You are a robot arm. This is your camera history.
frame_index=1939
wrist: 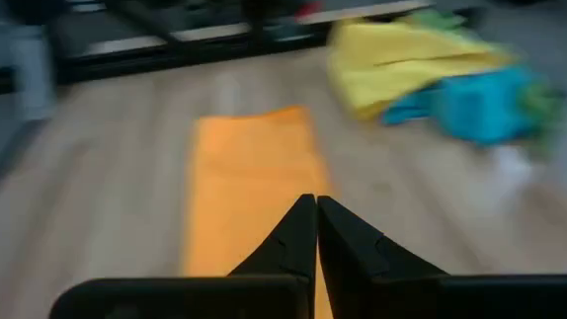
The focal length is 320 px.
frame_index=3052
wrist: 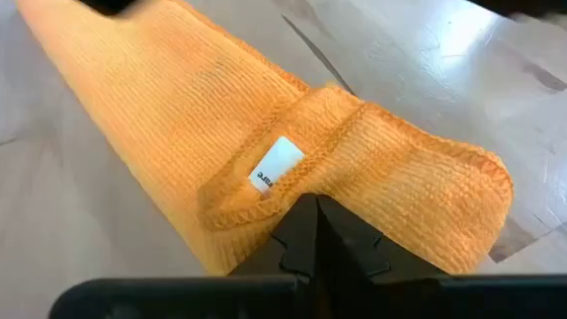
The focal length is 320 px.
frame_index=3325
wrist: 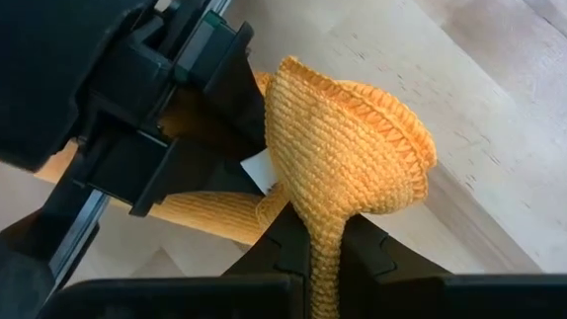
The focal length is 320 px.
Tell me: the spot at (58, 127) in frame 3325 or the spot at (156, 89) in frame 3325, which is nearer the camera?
the spot at (58, 127) in frame 3325
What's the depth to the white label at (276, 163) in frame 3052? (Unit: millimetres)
119 mm
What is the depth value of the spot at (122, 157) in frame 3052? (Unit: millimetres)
134 mm
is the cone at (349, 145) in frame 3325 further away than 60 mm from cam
yep
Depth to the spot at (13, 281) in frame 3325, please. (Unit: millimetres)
96 mm
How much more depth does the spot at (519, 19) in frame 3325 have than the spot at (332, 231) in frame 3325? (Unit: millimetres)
65 mm
